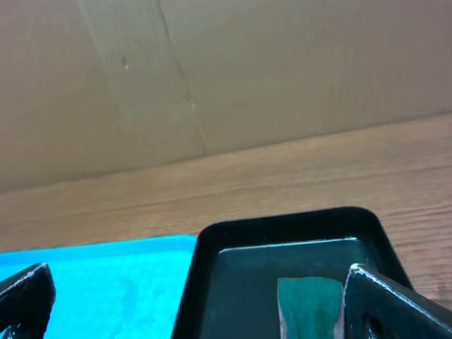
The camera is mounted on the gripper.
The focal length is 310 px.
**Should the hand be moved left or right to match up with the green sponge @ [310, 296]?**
Right, no doubt.

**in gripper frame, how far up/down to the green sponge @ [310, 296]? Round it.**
Shift 13 cm down.

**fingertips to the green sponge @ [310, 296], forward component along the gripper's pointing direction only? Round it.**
11 cm along the approach axis.

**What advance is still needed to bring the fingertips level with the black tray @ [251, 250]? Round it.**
22 cm forward.

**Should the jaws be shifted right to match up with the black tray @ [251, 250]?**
yes

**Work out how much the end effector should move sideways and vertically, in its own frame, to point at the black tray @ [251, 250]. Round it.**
Go 6 cm right and 17 cm down.

